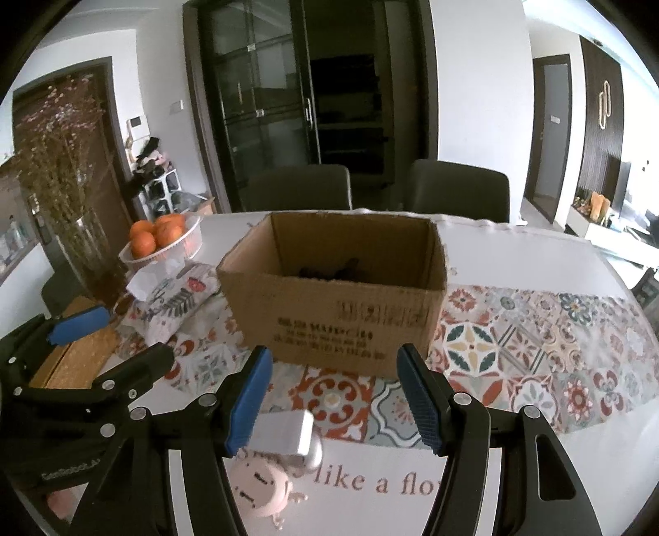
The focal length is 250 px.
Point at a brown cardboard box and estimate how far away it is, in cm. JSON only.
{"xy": [349, 326], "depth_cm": 24.2}
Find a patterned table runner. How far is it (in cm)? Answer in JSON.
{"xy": [509, 367], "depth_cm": 28.1}
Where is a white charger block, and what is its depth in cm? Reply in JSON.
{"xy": [282, 432], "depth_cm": 22.4}
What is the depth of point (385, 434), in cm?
24.6
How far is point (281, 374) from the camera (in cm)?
32.0
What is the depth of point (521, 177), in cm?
113.5
